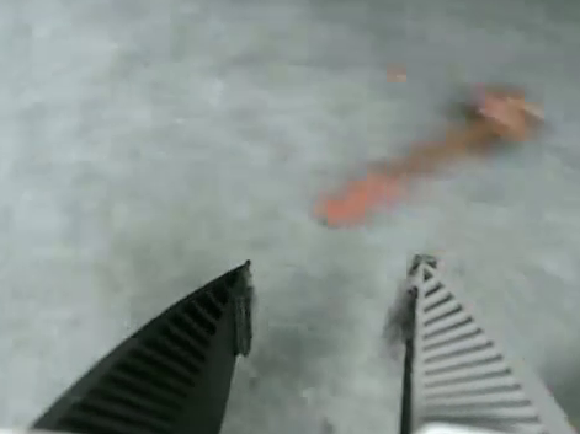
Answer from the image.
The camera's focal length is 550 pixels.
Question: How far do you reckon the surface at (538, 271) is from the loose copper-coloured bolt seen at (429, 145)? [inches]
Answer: Approximately 2.0in.

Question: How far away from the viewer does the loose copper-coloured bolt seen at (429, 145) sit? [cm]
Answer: Approximately 17.7cm.

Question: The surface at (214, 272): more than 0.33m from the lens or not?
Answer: Nope.

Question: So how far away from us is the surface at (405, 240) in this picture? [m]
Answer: Approximately 0.189m.

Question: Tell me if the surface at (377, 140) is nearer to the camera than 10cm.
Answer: Nope.

